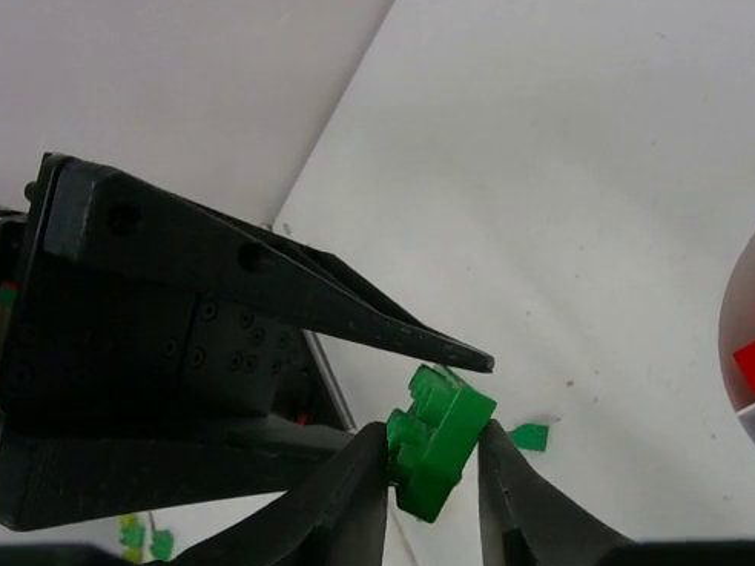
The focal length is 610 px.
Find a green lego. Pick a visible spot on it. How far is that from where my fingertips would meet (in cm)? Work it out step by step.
Where the fingertips would meet: at (434, 434), depth ≈ 14.9 cm
Green lego: at (433, 436), depth ≈ 13.7 cm
Ahead = object depth - fingertip depth = 13.7 - 14.9 = -1.2 cm
Right of the fingertips ≈ 0.0 cm
Down from the fingertips ≈ -0.1 cm
Straight-line distance = √(ahead² + right² + down²) = √((-1.2)² + 0.0² + (-0.1)²) = 1.2 cm
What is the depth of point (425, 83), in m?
0.624
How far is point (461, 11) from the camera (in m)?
0.603
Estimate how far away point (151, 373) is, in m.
0.171
